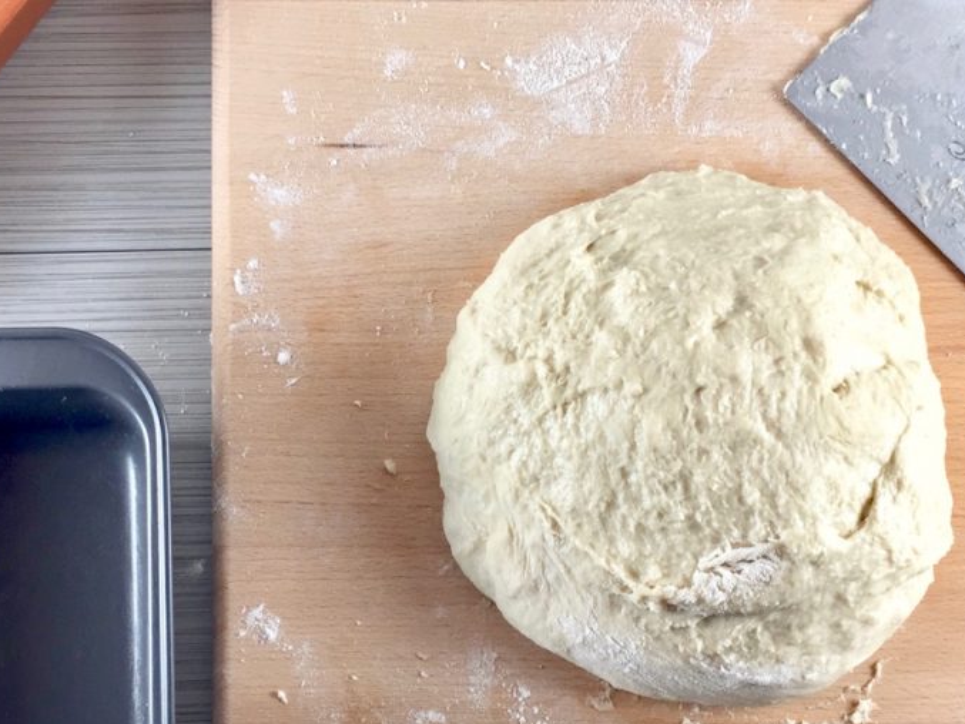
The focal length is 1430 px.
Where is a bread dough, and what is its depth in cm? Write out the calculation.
Pixel: (694, 439)
Endpoints: (589, 203), (808, 690)
Size in the image = √((808 - 589)² + (690 - 203)²) = 534 px
Real size ≈ 18.8 cm
Distance = focal length × real size / size in the image = 1430 × 18.8 / 534 = 50.3 cm
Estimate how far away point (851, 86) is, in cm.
56.7
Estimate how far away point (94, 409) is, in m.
0.558
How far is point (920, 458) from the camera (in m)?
0.504
